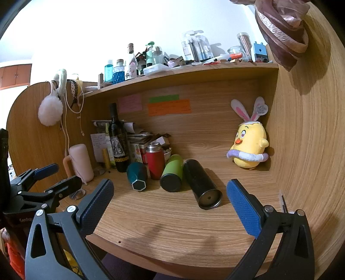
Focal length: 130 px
How broad is the teal faceted cup located at (136, 175)? Tell me briefly.
For the teal faceted cup located at (136, 175), the width is 6.5 cm.
How far does the black cup located at (201, 184) lie from the point of view of this shot? Tell me briefly.
The depth of the black cup located at (201, 184) is 31.0 cm.
Determine the distance from the black cup located at (201, 184) to the red flask located at (154, 161). Tell me briefly.
Straight-line distance, the black cup located at (201, 184) to the red flask located at (154, 161): 19.2 cm.
What distance is the red flask located at (154, 161) from the camera at? Tell me briefly.
The depth of the red flask located at (154, 161) is 44.6 cm.
